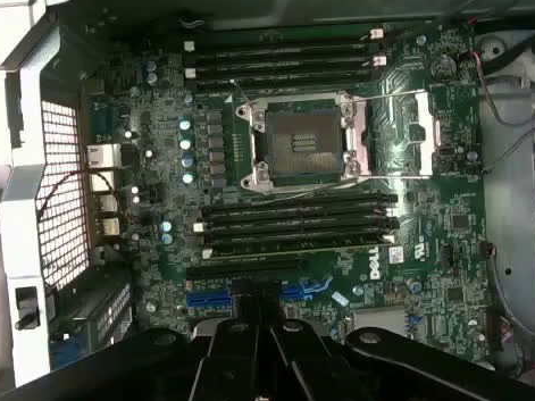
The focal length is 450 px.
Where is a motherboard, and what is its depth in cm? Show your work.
Position in the image: (302, 157)
Edge pixels: (95, 206), (481, 190)
Apparent size = sqrt((481 - 95)^2 + (206 - 190)^2) = 386 px
Actual size ≈ 30.3 cm
Distance from the camera = focal length * actual size / apparent size = 450 * 30.3 / 386 = 35.3 cm
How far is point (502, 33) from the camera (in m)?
0.37
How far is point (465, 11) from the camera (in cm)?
33.4
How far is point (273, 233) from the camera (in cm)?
35.2
